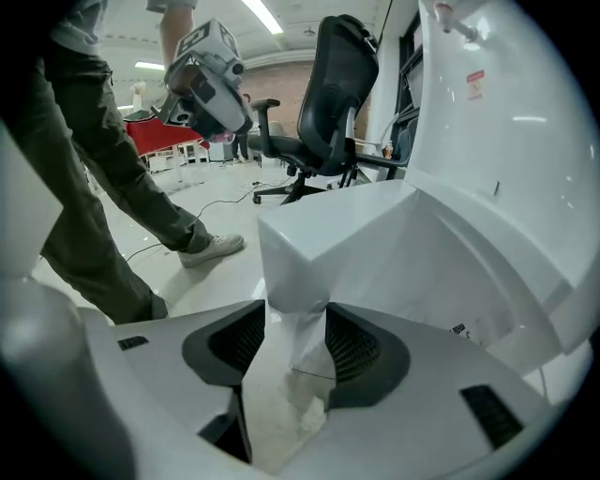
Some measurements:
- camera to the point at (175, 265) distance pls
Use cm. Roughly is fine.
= 51
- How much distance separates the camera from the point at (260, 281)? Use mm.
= 495
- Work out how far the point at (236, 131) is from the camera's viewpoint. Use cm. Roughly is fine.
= 13
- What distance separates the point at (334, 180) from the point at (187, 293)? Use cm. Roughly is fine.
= 167
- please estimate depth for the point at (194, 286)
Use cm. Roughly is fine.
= 44
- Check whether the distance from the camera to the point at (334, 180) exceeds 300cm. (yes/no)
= No.
